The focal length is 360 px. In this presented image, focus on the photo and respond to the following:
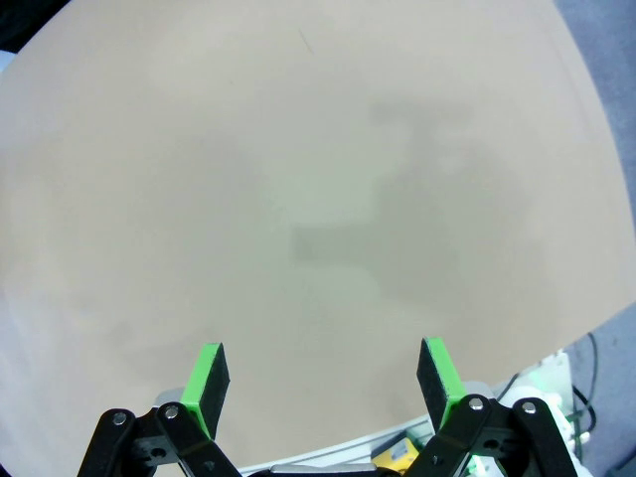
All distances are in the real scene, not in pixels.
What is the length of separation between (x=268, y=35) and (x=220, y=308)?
25.5cm

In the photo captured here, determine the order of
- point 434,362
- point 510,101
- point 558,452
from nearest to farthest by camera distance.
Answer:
point 558,452 → point 434,362 → point 510,101

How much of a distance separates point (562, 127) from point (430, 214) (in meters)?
0.16

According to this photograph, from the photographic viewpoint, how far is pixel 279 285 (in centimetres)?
32.3

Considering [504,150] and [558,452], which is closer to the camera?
[558,452]

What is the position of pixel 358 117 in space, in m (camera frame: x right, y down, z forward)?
(0.034, -0.107, 0.288)

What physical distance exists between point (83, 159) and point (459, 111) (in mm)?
366

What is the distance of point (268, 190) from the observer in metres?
0.31

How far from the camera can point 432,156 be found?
291mm

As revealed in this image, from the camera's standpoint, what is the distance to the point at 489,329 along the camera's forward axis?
31.8 cm

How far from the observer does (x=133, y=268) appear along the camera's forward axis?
33.1 cm

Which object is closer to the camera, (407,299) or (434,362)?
(434,362)

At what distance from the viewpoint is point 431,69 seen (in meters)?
0.28

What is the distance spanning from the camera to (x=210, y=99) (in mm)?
293

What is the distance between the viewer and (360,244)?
0.31 meters

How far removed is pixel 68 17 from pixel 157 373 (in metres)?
0.42

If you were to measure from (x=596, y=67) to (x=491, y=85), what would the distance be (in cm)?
134.8

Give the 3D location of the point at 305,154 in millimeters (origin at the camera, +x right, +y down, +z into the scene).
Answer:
(-11, -77, 298)

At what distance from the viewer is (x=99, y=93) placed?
0.30 metres

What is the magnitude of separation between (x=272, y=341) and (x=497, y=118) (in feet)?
0.96

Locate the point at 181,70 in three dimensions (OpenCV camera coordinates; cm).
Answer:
(-12.6, -16.1, 28.9)

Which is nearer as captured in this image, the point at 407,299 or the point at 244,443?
the point at 407,299

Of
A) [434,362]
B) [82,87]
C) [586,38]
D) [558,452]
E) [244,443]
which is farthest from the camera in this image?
[586,38]
